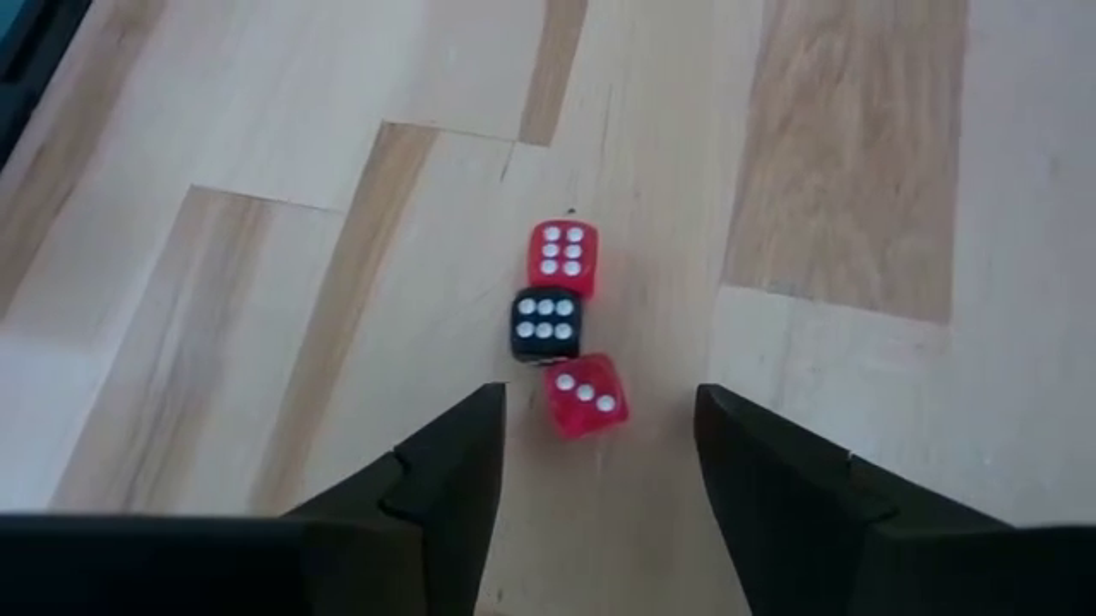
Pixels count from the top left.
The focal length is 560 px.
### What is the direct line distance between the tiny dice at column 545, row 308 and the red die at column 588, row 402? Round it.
around 2 centimetres

